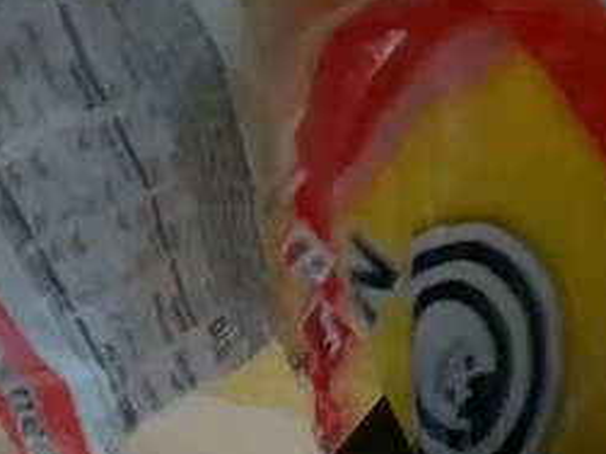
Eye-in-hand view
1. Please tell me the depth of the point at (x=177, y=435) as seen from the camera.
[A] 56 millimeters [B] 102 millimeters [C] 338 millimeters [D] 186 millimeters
C
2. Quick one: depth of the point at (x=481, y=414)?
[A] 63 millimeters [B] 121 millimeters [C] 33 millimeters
A
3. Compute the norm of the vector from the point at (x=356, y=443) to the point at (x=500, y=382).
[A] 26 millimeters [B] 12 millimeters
A
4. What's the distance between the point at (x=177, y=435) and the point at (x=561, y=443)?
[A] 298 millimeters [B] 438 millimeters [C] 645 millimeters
A
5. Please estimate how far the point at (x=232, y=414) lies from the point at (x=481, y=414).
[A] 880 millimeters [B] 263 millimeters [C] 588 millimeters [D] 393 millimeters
B
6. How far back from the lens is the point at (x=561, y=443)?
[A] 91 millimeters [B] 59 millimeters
B
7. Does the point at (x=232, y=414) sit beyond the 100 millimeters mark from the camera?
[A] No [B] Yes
B
